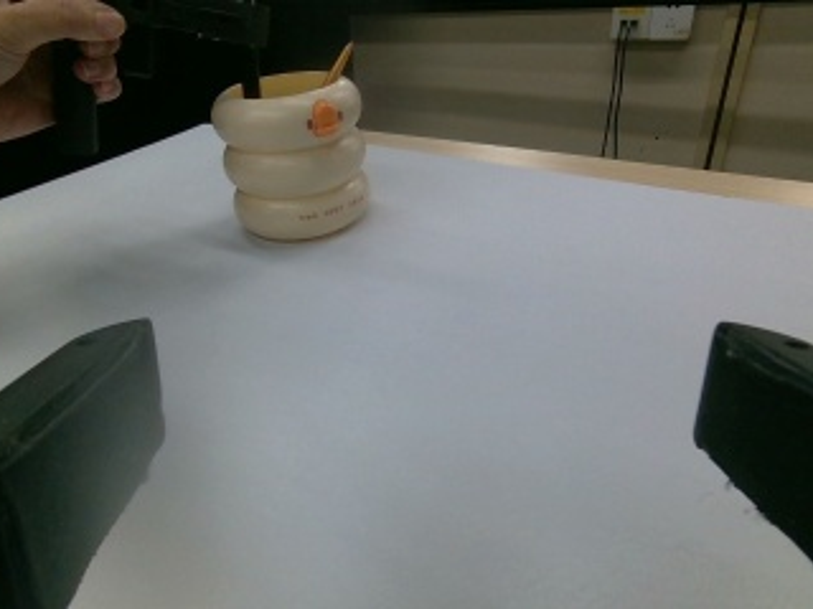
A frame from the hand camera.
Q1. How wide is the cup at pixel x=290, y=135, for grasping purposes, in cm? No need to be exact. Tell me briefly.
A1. A gripper closing on the cup at pixel x=290, y=135 needs an opening of about 10 centimetres.

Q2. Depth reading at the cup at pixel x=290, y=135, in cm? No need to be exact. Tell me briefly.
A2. In this image, the depth of the cup at pixel x=290, y=135 is roughly 35 centimetres.

